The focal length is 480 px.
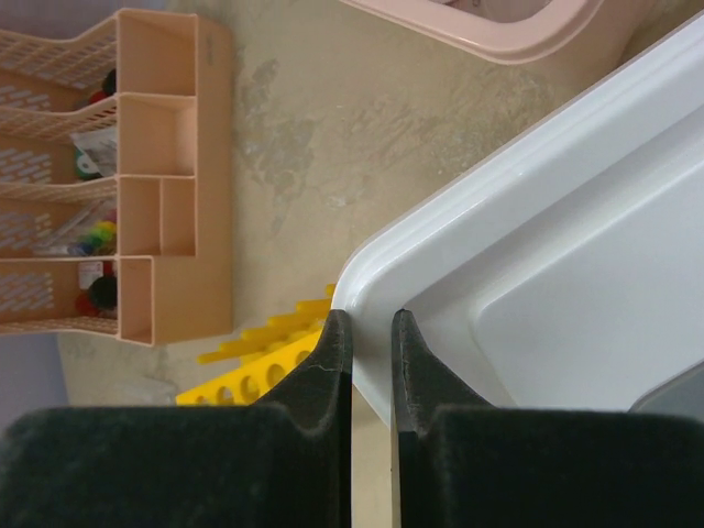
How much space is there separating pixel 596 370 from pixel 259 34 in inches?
18.20

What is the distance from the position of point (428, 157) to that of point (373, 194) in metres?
0.057

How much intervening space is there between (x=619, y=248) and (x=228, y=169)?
0.434 metres

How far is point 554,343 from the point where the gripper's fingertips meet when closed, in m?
0.061

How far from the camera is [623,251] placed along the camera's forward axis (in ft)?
0.480

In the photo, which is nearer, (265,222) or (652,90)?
(652,90)

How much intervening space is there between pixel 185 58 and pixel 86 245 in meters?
0.230

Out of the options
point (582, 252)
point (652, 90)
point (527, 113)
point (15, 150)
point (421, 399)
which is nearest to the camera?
point (421, 399)

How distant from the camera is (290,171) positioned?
461 mm

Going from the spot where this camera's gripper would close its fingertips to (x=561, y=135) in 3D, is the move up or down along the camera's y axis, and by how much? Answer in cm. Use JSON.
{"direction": "up", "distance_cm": 5.2}

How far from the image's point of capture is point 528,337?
15.6cm

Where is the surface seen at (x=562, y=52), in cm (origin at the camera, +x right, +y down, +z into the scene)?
(8.4, -8.4, 18.5)

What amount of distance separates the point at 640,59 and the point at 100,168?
0.644m

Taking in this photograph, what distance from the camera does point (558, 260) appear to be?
0.491 feet

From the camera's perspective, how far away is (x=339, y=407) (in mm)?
79

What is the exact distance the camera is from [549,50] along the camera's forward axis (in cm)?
17.7

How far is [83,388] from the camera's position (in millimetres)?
732

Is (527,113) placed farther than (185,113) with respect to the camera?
No

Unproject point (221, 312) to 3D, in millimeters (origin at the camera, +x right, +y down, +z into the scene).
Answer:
(-135, 51, 504)

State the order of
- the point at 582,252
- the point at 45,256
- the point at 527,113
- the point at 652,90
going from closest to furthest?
the point at 652,90, the point at 582,252, the point at 527,113, the point at 45,256

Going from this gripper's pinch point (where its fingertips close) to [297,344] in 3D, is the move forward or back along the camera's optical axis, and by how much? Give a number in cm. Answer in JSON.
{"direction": "forward", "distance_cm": 18.0}

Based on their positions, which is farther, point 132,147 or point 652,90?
point 132,147

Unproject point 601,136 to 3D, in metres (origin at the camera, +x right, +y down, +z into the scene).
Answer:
(0.067, -0.034, 0.124)

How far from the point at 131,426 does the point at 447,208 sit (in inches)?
4.42

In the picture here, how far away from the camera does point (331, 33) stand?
0.430 metres

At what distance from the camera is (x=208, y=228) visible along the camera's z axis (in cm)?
49.2

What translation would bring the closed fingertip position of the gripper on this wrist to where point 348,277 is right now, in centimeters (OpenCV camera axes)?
(-0.8, -1.3, -0.4)
